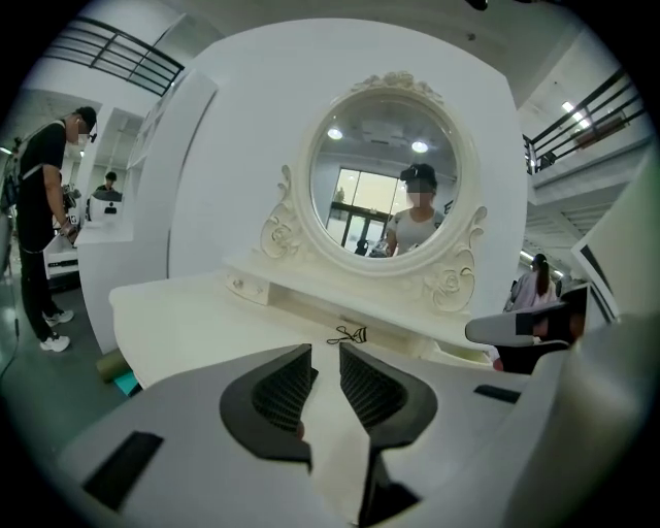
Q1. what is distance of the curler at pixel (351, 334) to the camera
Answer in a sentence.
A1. Looking through the camera, the curler at pixel (351, 334) is about 14.2 inches away.

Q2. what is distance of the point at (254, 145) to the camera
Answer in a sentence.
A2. Looking through the camera, the point at (254, 145) is about 20.1 inches away.

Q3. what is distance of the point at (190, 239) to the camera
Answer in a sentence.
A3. Looking through the camera, the point at (190, 239) is about 26.6 inches away.

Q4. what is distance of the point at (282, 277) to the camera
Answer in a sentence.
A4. Looking through the camera, the point at (282, 277) is about 15.2 inches away.

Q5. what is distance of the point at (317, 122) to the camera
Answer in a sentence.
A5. Looking through the camera, the point at (317, 122) is about 15.6 inches away.

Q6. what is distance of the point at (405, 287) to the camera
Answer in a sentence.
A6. Looking through the camera, the point at (405, 287) is about 15.4 inches away.

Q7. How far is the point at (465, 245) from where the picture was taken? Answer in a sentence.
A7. The distance from the camera to the point at (465, 245) is 13.1 inches.

